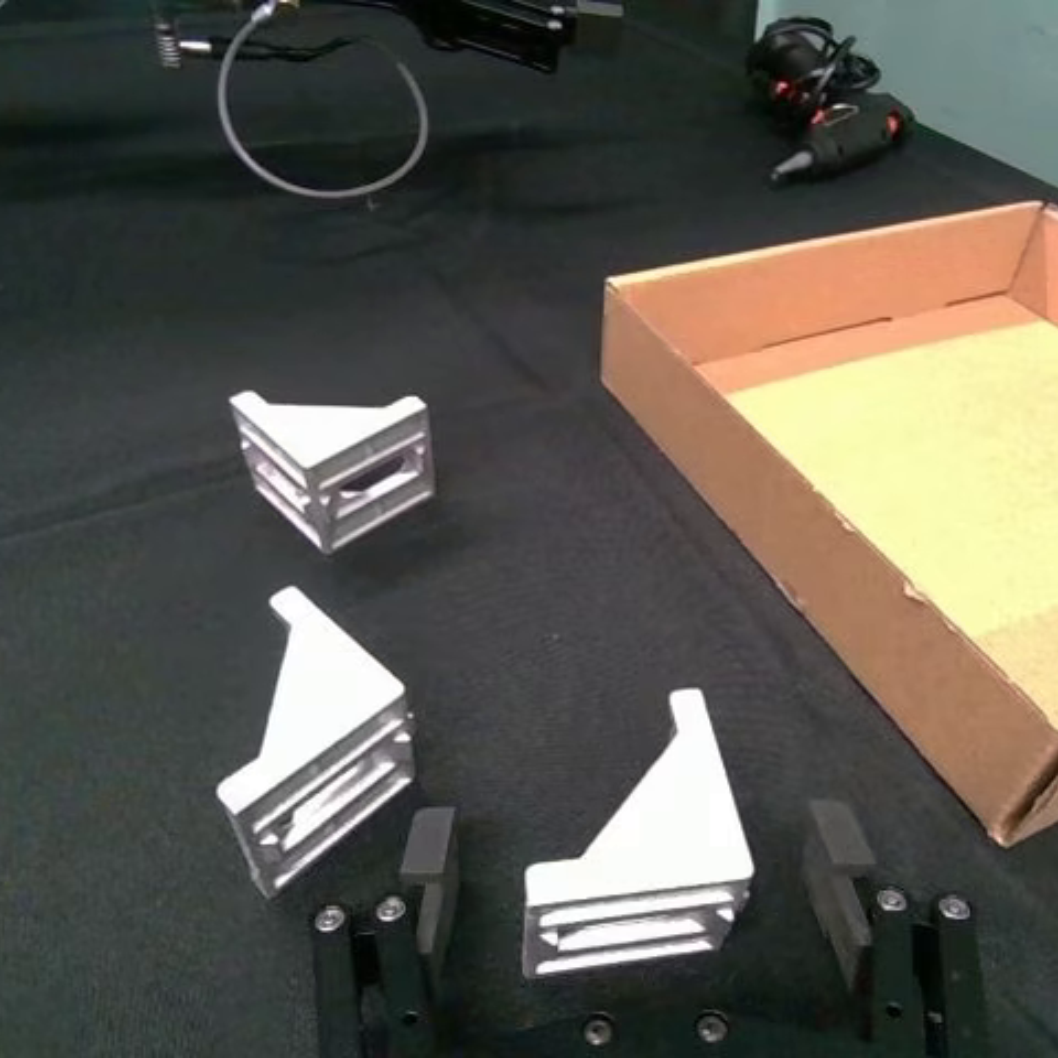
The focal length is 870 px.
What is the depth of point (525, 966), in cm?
16.0
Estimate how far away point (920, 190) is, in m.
0.467
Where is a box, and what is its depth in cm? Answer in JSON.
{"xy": [981, 430], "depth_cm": 30.7}
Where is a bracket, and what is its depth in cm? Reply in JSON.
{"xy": [336, 750], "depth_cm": 16.4}
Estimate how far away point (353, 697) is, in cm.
16.8
